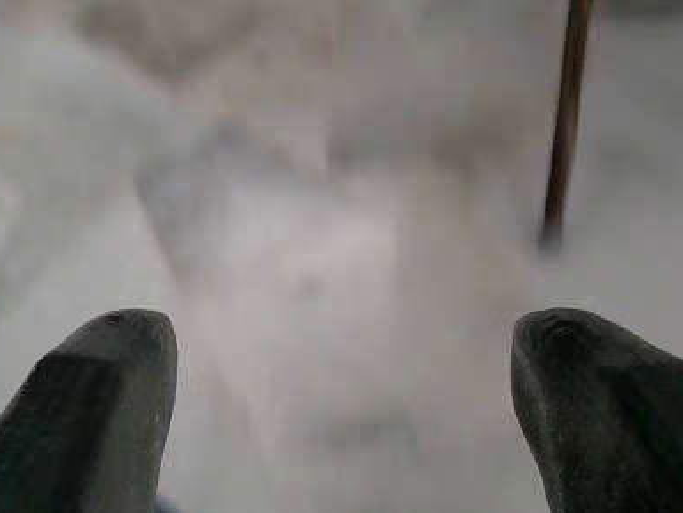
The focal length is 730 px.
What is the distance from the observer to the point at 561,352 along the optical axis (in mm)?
89

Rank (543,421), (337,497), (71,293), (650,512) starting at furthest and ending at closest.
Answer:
(71,293) > (337,497) > (543,421) > (650,512)

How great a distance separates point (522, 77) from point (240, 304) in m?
0.426

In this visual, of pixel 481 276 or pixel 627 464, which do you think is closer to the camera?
pixel 627 464

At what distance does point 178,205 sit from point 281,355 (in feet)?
0.758

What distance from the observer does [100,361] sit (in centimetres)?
7.3

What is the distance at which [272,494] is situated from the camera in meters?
0.699

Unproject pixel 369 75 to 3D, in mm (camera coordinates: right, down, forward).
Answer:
(33, -221, 895)

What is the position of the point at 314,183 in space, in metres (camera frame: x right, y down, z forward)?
(-0.032, -0.085, 0.849)

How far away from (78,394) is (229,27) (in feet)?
3.119

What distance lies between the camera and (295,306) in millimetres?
796

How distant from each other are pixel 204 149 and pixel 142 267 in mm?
165

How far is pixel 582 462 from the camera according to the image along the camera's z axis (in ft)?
0.266

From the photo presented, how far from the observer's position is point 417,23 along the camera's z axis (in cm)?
91.5

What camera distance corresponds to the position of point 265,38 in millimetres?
939

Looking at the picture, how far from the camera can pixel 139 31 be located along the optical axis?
3.204 ft

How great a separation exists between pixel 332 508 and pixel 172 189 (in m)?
0.422

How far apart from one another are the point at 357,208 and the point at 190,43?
338 millimetres

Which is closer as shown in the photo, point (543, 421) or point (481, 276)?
point (543, 421)

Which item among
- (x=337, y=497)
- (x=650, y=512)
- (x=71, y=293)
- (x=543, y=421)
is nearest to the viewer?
(x=650, y=512)

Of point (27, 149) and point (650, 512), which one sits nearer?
point (650, 512)

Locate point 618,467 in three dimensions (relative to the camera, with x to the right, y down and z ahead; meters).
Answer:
(0.027, 0.021, 0.072)

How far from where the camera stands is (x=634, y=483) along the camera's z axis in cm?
6.9
